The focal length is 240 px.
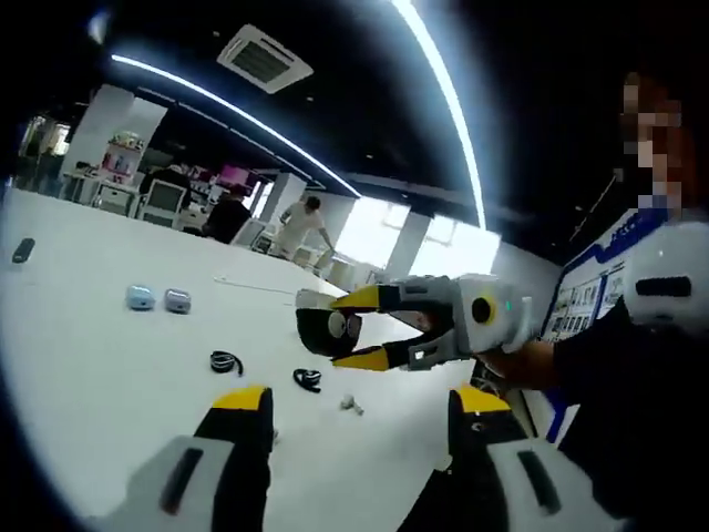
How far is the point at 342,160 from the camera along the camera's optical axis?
428.3 cm

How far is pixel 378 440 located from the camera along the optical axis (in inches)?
8.79

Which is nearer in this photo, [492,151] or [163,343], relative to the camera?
[163,343]

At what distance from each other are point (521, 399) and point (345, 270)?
400.5cm

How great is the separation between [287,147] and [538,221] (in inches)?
204.87

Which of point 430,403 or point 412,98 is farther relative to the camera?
point 412,98

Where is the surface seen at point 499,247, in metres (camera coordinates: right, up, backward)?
(2.893, 0.669, -4.218)

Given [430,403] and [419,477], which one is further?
[430,403]

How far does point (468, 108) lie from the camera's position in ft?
5.67

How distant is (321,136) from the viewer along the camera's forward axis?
349.6 cm

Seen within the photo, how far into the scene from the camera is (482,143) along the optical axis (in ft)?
7.25

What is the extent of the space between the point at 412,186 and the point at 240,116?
370.2 cm

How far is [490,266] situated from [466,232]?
2.946 feet

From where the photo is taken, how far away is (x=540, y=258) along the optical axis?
3743mm

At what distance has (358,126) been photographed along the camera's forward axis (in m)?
2.90

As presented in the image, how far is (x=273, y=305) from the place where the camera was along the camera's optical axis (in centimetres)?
53.4

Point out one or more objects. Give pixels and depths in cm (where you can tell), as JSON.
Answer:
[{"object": "white counter", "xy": [100, 366]}, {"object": "black earbud case", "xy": [321, 330], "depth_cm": 18.6}]

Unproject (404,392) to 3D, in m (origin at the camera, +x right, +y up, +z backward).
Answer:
(0.077, -0.194, -0.364)
